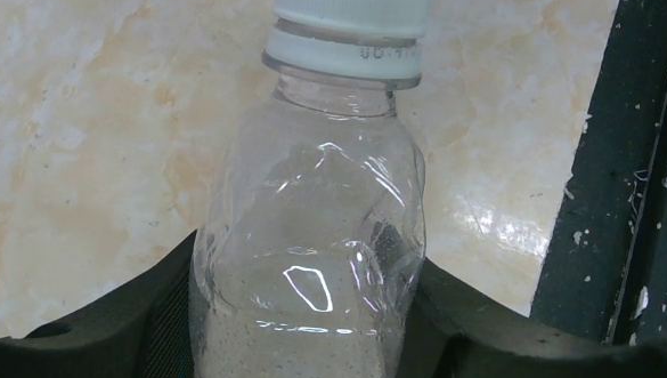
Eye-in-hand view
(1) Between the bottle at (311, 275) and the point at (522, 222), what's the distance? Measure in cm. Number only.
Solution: 17.2
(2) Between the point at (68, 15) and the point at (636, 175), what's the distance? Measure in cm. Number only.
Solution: 32.9
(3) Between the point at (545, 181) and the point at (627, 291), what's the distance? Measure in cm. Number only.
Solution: 6.1
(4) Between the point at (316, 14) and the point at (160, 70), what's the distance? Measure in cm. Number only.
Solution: 21.2
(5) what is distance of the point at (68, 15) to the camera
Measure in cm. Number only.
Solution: 28.4
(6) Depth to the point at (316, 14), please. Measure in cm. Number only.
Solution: 8.3
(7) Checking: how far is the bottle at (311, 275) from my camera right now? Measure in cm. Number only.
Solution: 9.0
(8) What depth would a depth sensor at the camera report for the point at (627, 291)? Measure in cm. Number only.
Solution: 23.5
